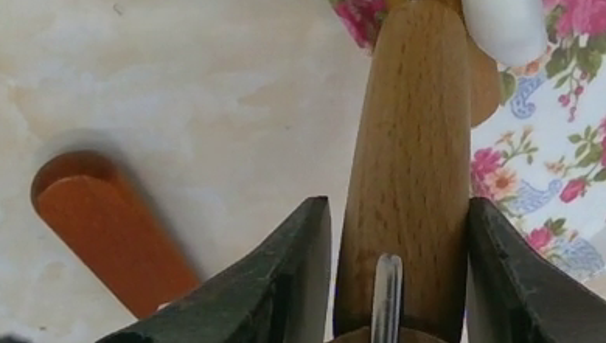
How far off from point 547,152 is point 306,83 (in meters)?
0.116

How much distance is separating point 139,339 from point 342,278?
4.4cm

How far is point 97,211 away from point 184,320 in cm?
14.4

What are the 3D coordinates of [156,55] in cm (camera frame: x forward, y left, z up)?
(21.3, 4.4, 3.6)

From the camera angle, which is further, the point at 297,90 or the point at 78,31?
the point at 297,90

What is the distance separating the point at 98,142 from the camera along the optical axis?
0.741ft

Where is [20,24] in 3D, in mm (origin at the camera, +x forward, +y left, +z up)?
(198, 77, 41)

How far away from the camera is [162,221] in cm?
25.1

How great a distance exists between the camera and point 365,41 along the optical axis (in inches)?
8.24

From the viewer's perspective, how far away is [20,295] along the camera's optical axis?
0.254 meters

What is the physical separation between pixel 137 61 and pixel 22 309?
105 mm

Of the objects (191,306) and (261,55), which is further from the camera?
(261,55)

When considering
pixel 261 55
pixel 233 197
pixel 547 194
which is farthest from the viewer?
pixel 547 194

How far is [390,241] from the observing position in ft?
0.383

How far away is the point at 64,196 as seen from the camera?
8.47 inches

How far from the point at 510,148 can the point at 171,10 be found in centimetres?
14.6

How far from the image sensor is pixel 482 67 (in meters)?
0.186

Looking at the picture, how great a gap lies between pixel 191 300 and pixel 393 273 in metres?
0.029

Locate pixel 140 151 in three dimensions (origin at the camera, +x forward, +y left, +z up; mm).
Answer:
(231, 52, 7)

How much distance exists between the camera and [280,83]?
0.230m

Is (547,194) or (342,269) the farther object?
(547,194)

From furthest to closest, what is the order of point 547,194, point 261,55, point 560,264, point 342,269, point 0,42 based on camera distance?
1. point 560,264
2. point 547,194
3. point 261,55
4. point 0,42
5. point 342,269

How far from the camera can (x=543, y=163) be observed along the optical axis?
281 millimetres
